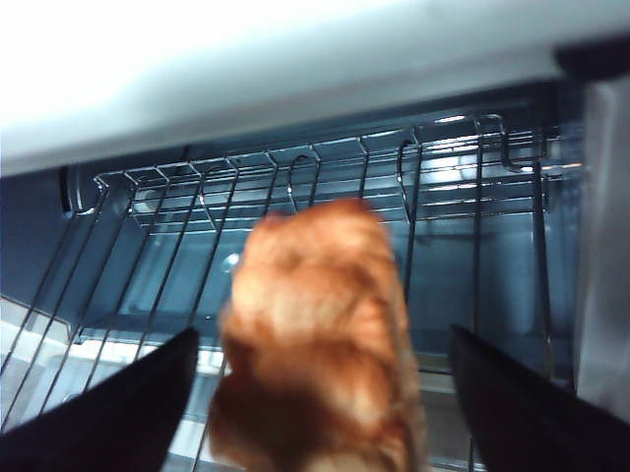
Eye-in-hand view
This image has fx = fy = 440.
> What lateral offset do the fingertips have to make up to be aligned with the bread @ (318,395) (millimeters)?
2 left
